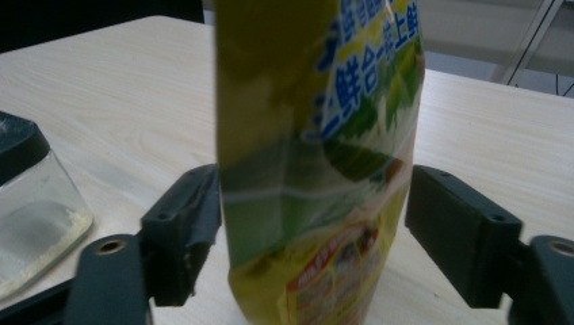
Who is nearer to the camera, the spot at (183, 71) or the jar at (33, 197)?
the jar at (33, 197)
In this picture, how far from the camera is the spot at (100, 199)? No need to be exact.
9 inches
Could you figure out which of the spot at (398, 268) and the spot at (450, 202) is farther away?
the spot at (398, 268)
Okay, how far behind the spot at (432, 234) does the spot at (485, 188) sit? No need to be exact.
6 inches
